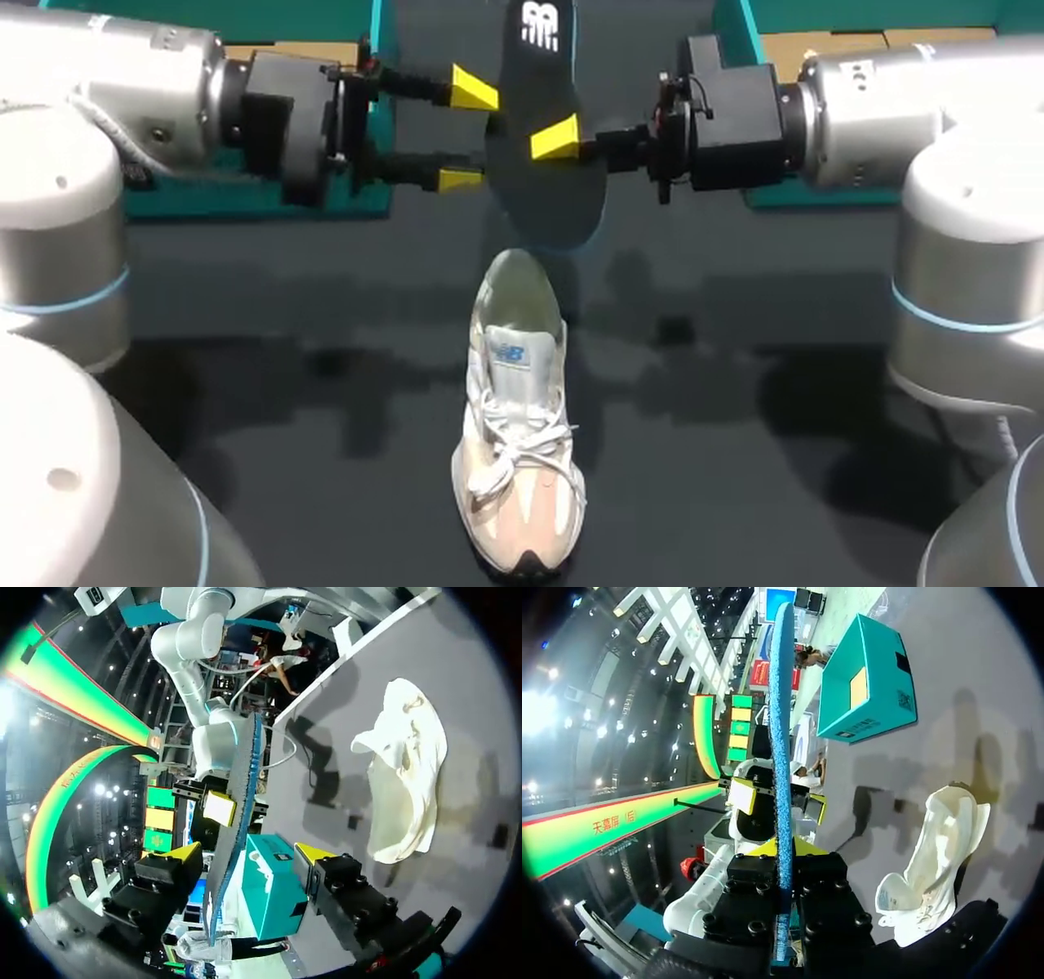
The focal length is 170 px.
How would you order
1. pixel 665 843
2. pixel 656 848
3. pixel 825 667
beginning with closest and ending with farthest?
pixel 825 667, pixel 656 848, pixel 665 843

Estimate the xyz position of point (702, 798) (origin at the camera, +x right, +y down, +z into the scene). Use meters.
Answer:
(-4.109, 1.155, 7.698)

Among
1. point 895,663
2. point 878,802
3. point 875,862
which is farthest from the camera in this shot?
point 878,802

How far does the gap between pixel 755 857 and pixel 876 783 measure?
1.482 ft

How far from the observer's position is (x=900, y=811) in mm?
329

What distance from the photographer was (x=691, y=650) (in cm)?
478.3

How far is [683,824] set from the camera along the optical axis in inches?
262.07

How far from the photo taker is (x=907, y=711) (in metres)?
0.288

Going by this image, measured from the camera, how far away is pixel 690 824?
6.763 m

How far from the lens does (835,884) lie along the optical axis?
6.6cm

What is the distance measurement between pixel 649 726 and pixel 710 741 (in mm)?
2972

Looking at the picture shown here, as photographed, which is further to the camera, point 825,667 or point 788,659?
point 825,667

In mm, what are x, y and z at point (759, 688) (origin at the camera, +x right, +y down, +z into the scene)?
(-1213, -3868, 7008)

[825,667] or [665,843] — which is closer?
[825,667]

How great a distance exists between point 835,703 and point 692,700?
25.716ft

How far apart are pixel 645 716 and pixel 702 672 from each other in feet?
10.903

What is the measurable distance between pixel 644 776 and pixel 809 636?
26.704 feet

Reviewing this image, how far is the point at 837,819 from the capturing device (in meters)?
0.679

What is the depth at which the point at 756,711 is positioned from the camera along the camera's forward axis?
763.8 centimetres

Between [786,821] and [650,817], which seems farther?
[650,817]

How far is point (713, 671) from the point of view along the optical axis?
671.2 cm

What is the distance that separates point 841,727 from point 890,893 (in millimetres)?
431

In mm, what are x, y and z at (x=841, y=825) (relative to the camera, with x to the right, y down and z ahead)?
(213, 195, 625)
